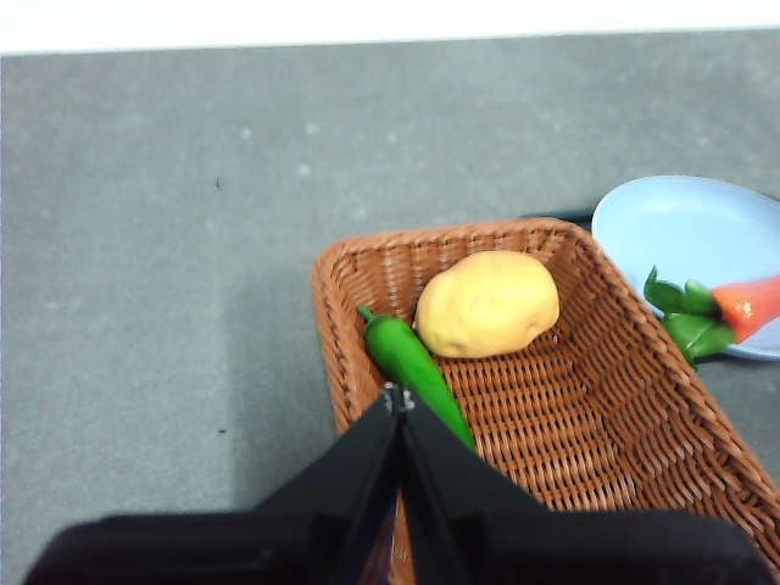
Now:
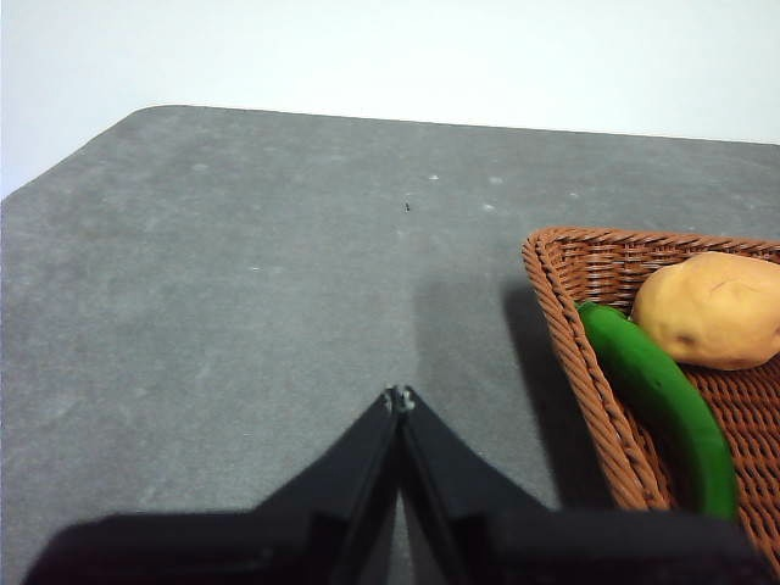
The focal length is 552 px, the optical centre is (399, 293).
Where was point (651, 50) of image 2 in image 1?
out of view
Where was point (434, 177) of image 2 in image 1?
[246, 132]
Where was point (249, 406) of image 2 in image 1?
[63, 485]
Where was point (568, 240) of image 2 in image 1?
[358, 252]
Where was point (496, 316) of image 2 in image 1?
[307, 319]
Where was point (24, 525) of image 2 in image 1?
out of view
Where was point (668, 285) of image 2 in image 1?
[438, 300]
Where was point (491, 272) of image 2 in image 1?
[304, 262]
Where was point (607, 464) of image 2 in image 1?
hidden
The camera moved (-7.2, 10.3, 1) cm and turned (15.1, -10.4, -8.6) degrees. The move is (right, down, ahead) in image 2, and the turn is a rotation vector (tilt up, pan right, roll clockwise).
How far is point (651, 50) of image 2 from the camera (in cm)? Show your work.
Same point in image 1: out of view, so can't triangulate
Depth by eye ≈ 71.4 cm
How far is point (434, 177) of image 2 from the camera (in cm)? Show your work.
Same point in image 1: (246, 132)
Lens distortion: small
Corrected for the turn = (246, 132) rotated by (-15.1, 10.4, 8.6) degrees = (367, 272)
Parallax in y = 272 - 177 = 95 px
Pixels from centre = 272 - 293 = -21 px
Depth = (focal length · move down - pixels from centre · move ahead) / parallax = (552 · 10.3 - (-21) · 1) / 95 = (5685.6 - (-21)) / 95 = 5706.6 / 95 = 60.1 cm
